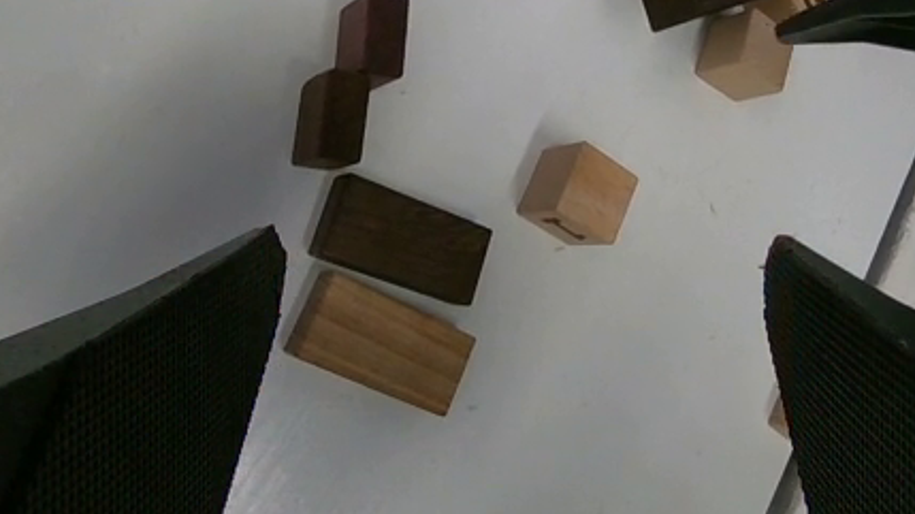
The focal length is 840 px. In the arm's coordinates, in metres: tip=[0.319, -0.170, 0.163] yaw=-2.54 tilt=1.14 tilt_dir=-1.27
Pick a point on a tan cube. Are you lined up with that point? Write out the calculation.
Tan cube: pixel (581, 190)
Spot straight below the gripper: (287, 263)
Offset right in the image ≈ 0.100 m
Offset up in the image ≈ 0.029 m
Image right, in the arm's axes = (cos(yaw), sin(yaw)) = (cos(-2.54), sin(-2.54)) = (-0.824, -0.566)
Image up, in the arm's axes = (-sin(yaw), cos(yaw)) = (0.566, -0.824)
Move = offset right × image right + offset up × image up = 0.100 × (-0.824, -0.566) + 0.029 × (0.566, -0.824) = (-0.066, -0.080) m
New position = tip + move = (0.319, -0.170) + (-0.066, -0.080) = (0.253, -0.250) m
Length of the move = √((-0.066)² + (-0.080)²) = 0.104 m
Lined up (within 0.02 m)? 0.104 ≥ 0.02, so no
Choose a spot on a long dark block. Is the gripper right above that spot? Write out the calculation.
Long dark block: pixel (380, 233)
Spot straight below the gripper: (287, 263)
Offset right in the image ≈ 0.027 m
Offset up in the image ≈ 0.011 m
Image right, in the arm's axes = (cos(yaw), sin(yaw)) = (cos(-2.54), sin(-2.54)) = (-0.824, -0.566)
Image up, in the arm's axes = (-sin(yaw), cos(yaw)) = (0.566, -0.824)
Move = offset right × image right + offset up × image up = 0.027 × (-0.824, -0.566) + 0.011 × (0.566, -0.824) = (-0.016, -0.024) m
New position = tip + move = (0.319, -0.170) + (-0.016, -0.024) = (0.303, -0.194) m
Length of the move = √((-0.016)² + (-0.024)²) = 0.029 m
Lined up (within 0.02 m)? 0.029 ≥ 0.02, so no
